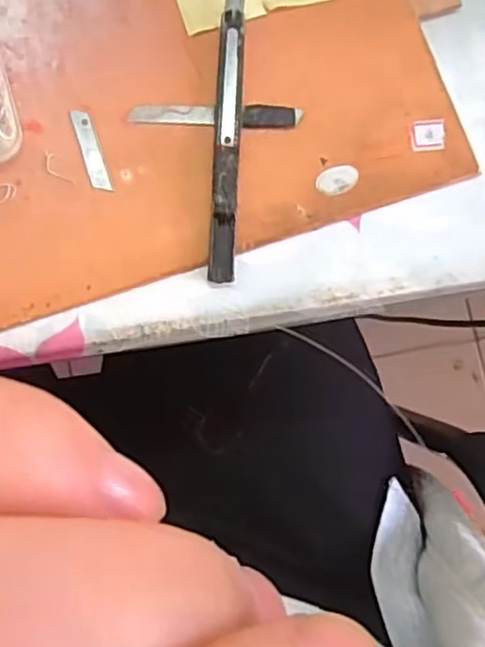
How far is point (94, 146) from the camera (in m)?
0.299
